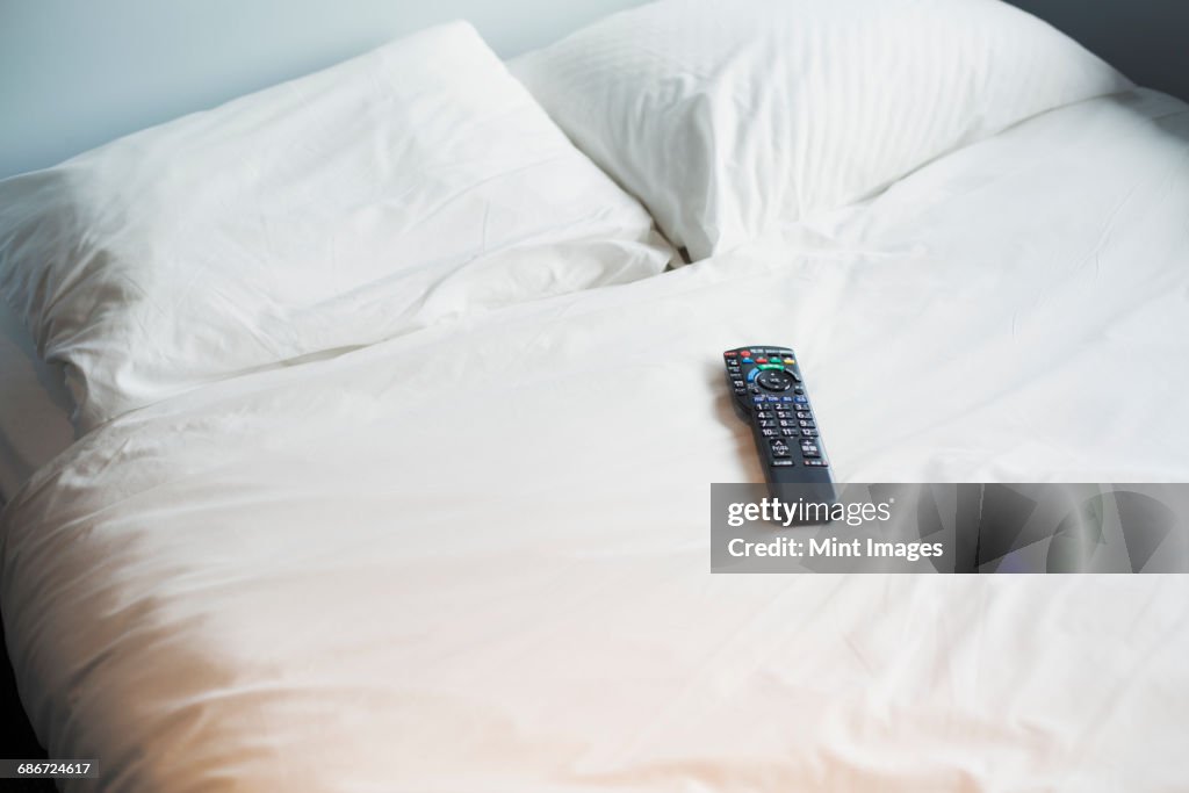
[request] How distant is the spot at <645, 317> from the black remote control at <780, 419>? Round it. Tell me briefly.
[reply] Around 0.2 metres.
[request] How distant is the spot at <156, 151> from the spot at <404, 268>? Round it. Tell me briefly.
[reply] Around 0.3 metres.
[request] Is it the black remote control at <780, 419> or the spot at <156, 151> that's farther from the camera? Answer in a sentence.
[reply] The spot at <156, 151> sits farther back.
